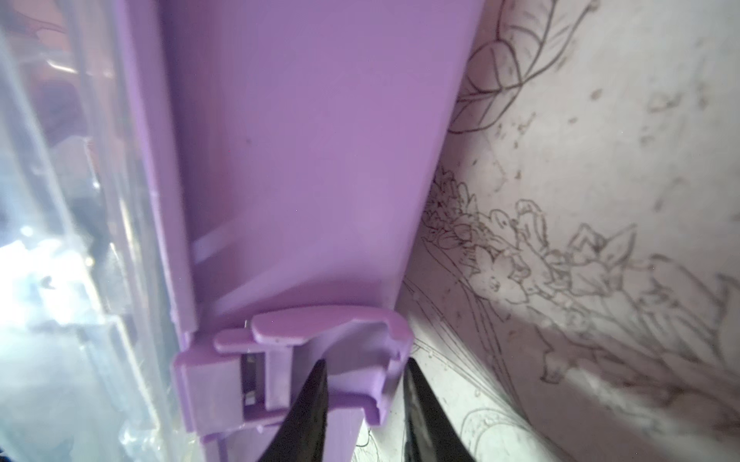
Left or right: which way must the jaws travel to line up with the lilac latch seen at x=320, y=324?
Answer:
left
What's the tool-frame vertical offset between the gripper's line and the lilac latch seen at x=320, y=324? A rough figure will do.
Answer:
up by 3 centimetres
